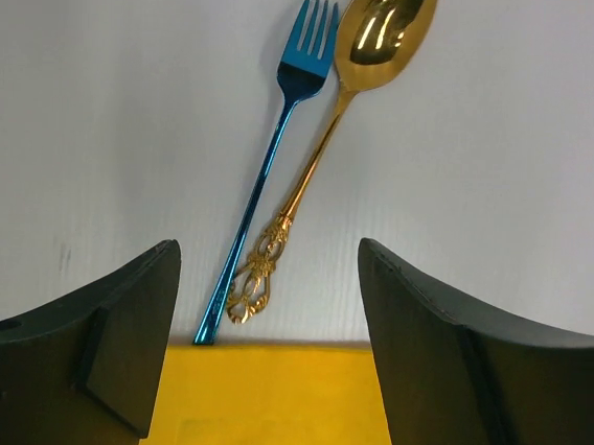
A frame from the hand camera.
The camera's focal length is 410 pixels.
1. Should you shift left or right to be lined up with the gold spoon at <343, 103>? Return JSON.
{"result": "right"}
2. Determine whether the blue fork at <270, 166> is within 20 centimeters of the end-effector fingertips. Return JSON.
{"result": true}
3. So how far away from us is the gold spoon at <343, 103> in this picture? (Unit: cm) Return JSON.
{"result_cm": 20.9}
